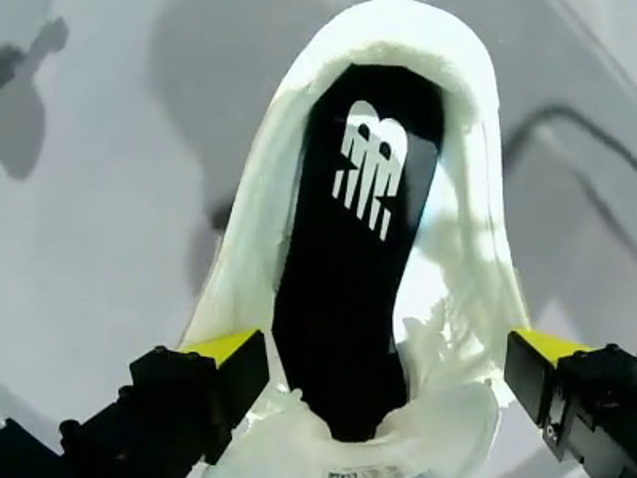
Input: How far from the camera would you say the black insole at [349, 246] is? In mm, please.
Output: ~156 mm
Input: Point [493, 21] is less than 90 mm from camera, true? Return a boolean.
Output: false
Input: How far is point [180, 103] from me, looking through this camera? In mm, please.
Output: ~183 mm
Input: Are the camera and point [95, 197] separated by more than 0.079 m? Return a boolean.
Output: true
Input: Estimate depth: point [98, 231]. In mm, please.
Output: ~203 mm
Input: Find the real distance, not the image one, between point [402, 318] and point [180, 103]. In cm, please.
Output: ~17.6 cm
